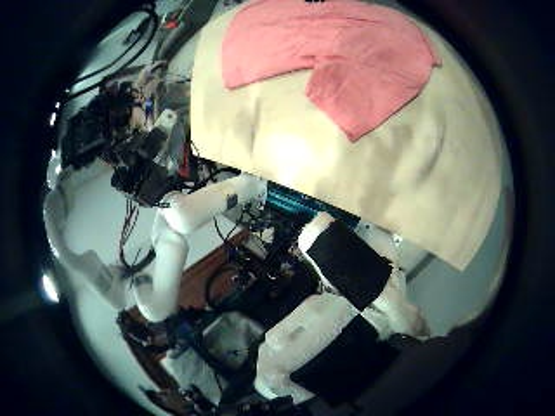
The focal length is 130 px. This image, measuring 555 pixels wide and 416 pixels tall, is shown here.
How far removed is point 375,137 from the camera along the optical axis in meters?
0.198

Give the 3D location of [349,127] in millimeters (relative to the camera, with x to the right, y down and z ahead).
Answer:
(156, -158, 218)

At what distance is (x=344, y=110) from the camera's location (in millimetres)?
208

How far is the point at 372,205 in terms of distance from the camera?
0.254 meters

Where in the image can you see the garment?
[339, 52]

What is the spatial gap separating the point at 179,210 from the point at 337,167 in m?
0.384

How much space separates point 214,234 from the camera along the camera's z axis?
1755mm

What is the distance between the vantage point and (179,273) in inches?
10.68

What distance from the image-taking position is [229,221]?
2030 millimetres

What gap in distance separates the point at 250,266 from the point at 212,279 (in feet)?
1.635

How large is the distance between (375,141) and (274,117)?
0.810 ft

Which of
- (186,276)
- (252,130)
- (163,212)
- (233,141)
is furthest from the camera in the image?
(186,276)

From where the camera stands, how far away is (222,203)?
0.363 m

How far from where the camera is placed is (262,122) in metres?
0.330

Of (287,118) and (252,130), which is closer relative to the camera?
(287,118)

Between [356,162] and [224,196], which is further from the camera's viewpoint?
[224,196]

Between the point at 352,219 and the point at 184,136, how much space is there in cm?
161.5

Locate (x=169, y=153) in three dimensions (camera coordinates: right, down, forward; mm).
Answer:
(-1055, -521, 1051)
